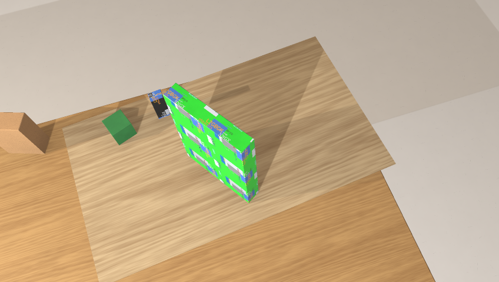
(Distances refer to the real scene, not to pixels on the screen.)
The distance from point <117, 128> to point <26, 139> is 163 mm.
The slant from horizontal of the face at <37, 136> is 90 deg.
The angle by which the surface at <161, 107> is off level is 90 deg.
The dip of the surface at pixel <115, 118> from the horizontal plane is 0 deg.
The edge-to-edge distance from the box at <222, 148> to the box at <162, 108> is 92 mm.
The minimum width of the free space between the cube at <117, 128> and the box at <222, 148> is 116 mm.
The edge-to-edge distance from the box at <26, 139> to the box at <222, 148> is 283 mm.
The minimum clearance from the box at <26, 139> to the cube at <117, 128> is 119 mm.
